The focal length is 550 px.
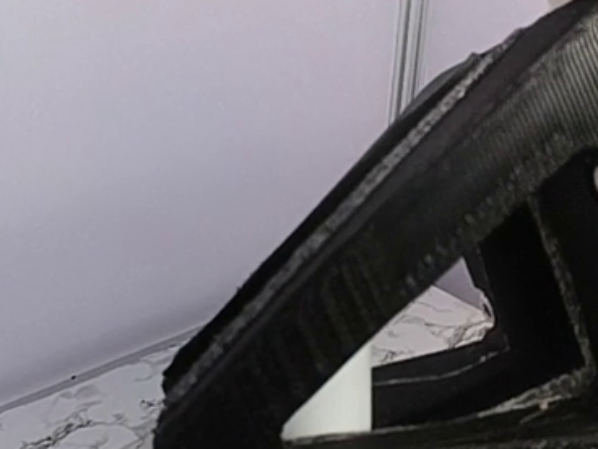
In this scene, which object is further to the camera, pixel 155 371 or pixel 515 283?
pixel 155 371

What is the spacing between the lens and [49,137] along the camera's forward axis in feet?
1.687

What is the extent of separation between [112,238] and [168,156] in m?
0.111

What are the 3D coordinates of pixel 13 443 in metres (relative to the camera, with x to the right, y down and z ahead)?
(-0.297, 0.218, 0.482)

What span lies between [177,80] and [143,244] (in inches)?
7.63

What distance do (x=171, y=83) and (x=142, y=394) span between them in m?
0.343

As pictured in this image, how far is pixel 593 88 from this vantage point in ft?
0.170

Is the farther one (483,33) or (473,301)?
(473,301)

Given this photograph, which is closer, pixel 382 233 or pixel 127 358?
pixel 382 233

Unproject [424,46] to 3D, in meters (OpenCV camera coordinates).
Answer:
(0.187, -0.271, 0.788)

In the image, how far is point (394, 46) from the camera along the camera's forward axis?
793 millimetres

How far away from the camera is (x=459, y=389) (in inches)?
3.26

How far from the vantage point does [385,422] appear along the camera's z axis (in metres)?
0.081

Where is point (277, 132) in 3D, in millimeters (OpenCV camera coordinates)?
(-28, -119, 706)

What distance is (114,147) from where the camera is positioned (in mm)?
566

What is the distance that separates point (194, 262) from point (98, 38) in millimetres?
304

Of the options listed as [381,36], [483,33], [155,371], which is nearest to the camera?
[155,371]

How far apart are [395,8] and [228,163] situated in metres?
0.349

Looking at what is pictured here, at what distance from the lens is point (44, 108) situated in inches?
19.68

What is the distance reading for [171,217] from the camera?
0.644 metres

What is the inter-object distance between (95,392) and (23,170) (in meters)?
0.255

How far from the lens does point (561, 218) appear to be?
0.062 m

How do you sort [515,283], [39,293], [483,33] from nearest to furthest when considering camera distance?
[515,283] → [39,293] → [483,33]
